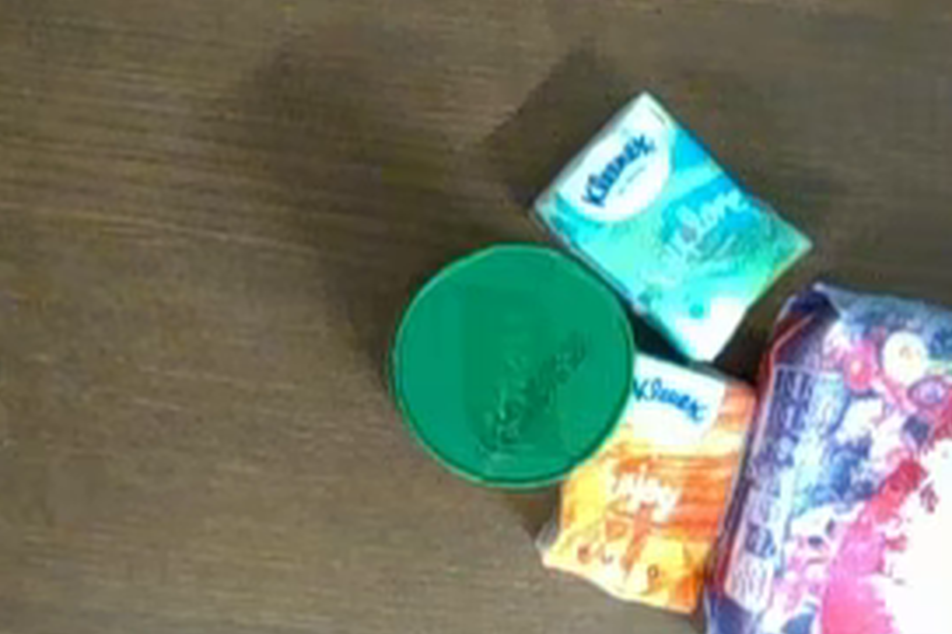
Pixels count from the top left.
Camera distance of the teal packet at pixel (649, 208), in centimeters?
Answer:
36.0 cm.
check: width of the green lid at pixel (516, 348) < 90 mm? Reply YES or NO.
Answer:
YES.
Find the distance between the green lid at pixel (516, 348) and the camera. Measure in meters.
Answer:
0.310 m.
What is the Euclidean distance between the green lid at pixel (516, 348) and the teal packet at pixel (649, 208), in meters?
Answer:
0.083 m.
